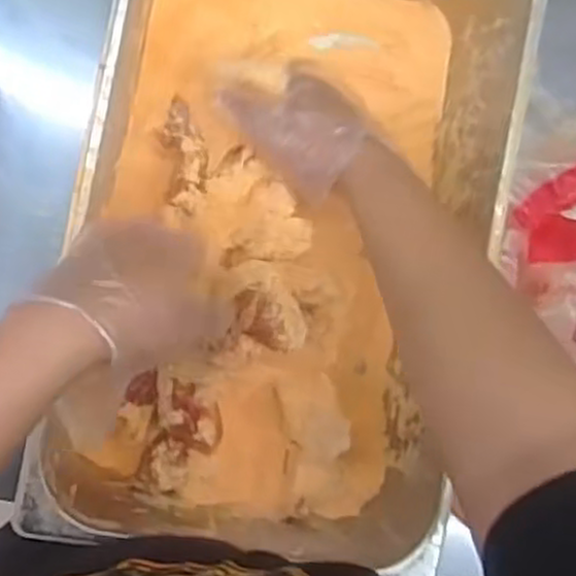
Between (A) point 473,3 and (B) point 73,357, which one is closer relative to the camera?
(B) point 73,357

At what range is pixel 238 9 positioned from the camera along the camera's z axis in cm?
70.0

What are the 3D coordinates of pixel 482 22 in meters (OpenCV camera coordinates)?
(0.169, -0.231, 0.703)

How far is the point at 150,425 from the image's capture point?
0.672m

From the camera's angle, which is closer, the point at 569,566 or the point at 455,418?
the point at 569,566

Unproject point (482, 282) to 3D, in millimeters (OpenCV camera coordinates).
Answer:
(119, -3, 494)

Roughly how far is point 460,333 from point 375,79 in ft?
1.183

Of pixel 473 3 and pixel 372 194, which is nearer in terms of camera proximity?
pixel 372 194

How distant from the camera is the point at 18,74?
2.298 ft

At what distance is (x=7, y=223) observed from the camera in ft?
2.336

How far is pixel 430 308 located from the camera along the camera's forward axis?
0.509m

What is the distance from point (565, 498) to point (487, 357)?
9.2cm

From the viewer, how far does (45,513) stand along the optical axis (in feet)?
1.830

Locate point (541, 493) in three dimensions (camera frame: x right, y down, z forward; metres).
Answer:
(0.132, 0.107, 0.425)

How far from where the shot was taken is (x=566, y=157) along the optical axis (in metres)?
0.767

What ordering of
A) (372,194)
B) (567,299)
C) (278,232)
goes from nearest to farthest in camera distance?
(372,194) < (278,232) < (567,299)

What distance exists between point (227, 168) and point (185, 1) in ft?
0.512

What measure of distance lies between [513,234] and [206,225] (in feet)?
0.982

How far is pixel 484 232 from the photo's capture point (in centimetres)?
63.7

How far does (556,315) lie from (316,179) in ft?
0.942

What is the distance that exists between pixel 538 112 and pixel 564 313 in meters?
0.194

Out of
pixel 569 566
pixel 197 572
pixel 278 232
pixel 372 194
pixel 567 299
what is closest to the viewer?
pixel 569 566

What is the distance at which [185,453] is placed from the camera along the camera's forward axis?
667 mm
